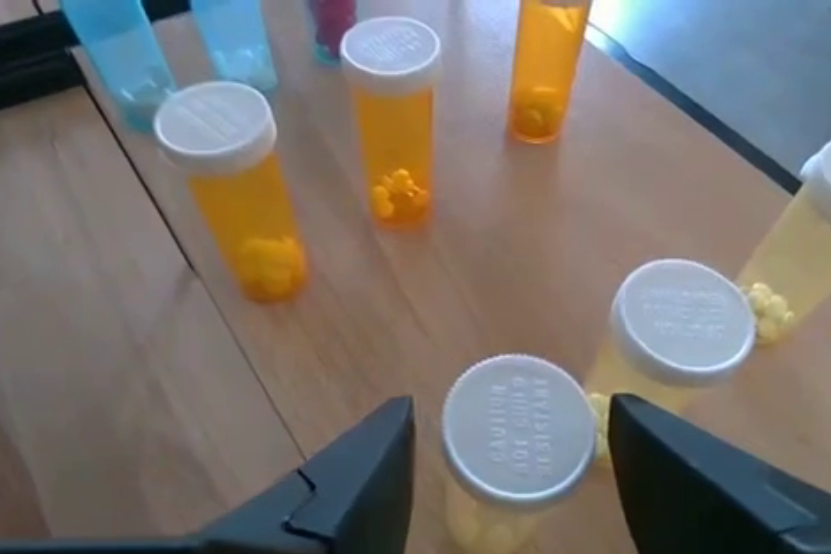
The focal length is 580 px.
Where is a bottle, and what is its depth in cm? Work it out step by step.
Position in the image: (390, 115)
Edge pixels: (355, 122), (433, 122)
Apparent span = 433 − 355 = 78 px
Real span ≈ 2.2 cm
Distance from the camera = focal length × real span ÷ apparent span = 580 × 2.2 ÷ 78 = 16.4 cm
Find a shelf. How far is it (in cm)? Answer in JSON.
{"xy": [419, 303], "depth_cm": 17.5}
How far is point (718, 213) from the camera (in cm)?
20.1
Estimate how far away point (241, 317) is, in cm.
17.2
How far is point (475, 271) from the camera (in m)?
0.181
